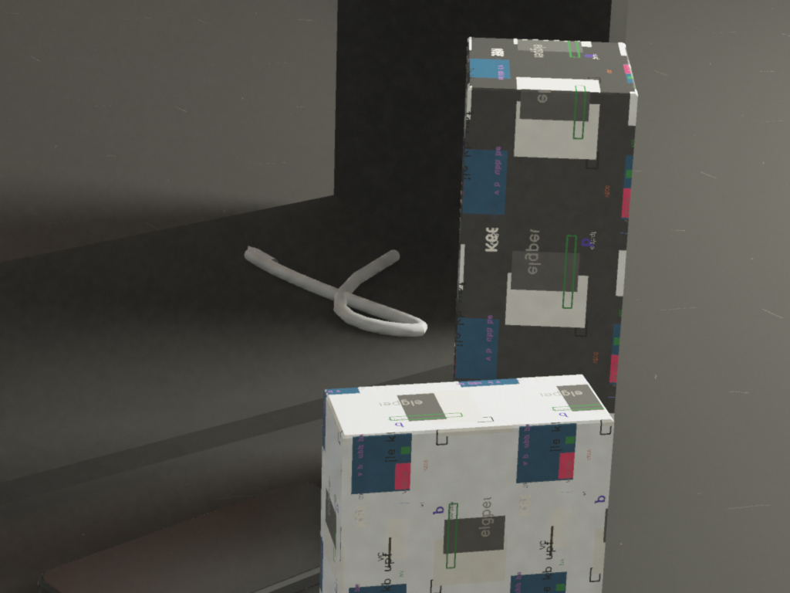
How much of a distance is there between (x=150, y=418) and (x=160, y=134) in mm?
464

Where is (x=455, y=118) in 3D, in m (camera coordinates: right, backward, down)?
(0.033, -1.203, -0.098)

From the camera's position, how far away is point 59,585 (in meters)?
0.883

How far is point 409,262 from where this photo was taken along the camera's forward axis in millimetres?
1222

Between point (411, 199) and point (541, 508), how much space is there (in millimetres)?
572

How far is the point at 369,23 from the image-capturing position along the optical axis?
4.114 feet

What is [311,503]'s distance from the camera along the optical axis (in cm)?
95.5

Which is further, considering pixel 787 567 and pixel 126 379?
pixel 126 379

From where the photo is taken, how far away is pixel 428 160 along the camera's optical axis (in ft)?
4.042

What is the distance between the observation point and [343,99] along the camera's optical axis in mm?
1293

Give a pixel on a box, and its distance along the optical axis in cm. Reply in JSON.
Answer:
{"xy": [544, 211], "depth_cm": 90.2}

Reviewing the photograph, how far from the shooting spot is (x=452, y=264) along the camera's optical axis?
1.220 meters

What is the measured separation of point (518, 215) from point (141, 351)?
0.884 feet

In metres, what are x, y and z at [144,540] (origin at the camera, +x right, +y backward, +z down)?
(-0.106, -0.920, 0.103)

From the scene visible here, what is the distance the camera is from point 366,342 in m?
1.115

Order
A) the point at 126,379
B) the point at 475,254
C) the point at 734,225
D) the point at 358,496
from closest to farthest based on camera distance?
the point at 358,496 → the point at 475,254 → the point at 126,379 → the point at 734,225

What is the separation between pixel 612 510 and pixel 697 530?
4.0 cm

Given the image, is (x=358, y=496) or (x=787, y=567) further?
(x=787, y=567)
